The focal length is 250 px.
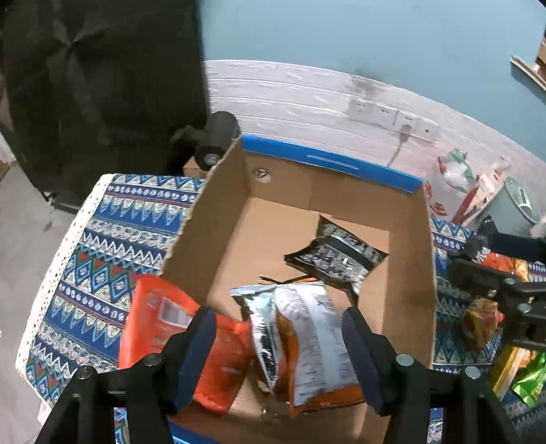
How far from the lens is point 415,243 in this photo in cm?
23.9

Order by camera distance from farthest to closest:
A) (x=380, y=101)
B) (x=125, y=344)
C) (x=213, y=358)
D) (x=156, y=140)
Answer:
(x=380, y=101)
(x=156, y=140)
(x=213, y=358)
(x=125, y=344)

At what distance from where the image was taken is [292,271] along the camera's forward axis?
0.304 metres

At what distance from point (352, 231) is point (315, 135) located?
641 mm

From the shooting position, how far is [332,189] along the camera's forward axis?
30.9 centimetres

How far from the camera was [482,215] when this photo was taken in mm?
781

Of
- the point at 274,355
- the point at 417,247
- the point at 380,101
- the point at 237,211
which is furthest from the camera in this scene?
the point at 380,101

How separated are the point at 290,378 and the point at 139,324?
13.4 cm

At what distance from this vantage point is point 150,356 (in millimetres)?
71

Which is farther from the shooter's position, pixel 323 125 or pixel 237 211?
pixel 323 125

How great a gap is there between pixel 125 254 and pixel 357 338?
0.344 metres

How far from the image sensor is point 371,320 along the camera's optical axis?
0.875 feet

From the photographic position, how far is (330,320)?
0.216m

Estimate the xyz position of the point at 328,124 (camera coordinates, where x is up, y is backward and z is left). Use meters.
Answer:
(0.353, -0.835, -0.195)

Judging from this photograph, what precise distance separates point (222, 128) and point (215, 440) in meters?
0.841

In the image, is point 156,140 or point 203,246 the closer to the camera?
point 203,246

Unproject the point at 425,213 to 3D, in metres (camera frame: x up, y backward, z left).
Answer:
(0.013, -0.231, -0.162)

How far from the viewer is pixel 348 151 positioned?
0.903 meters

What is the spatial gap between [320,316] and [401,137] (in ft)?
2.678

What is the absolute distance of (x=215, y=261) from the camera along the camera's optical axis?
290mm

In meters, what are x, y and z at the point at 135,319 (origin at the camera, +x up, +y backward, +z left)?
(-0.065, -0.143, 0.096)

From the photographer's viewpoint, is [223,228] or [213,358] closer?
[213,358]

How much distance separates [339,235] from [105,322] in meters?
0.327
